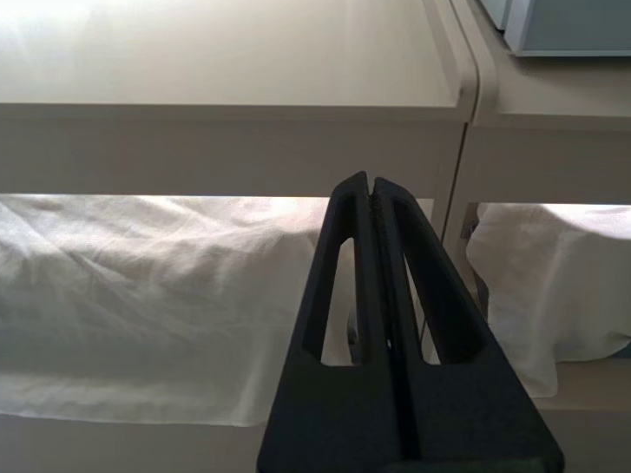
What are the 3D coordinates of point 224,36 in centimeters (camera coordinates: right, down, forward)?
(-8.9, -19.5, 54.7)

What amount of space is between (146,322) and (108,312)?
5.3cm

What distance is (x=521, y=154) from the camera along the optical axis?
485mm

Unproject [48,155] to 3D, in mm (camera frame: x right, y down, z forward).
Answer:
(-233, -71, 493)

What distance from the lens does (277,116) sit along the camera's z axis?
1.518 feet

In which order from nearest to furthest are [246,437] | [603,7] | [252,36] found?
[603,7], [252,36], [246,437]

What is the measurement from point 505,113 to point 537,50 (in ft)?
0.273

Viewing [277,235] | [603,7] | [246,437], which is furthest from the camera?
[246,437]

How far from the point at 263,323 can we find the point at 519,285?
373 mm

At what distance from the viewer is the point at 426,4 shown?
1.932ft

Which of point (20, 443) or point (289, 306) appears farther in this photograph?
point (20, 443)

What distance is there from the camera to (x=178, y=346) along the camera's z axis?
81.6cm

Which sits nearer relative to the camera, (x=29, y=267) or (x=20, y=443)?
(x=29, y=267)

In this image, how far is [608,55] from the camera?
49.4 centimetres

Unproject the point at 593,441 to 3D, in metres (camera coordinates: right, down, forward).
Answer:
(0.425, 0.314, 0.871)

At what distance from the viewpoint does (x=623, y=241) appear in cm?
72.3

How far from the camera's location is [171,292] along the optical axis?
2.559 ft

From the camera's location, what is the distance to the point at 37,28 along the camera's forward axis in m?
0.560

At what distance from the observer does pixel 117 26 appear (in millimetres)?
563

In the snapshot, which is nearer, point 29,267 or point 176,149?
point 176,149

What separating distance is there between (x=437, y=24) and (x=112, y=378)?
65.1 cm

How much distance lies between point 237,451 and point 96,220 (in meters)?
0.421

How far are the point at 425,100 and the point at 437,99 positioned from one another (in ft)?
0.035
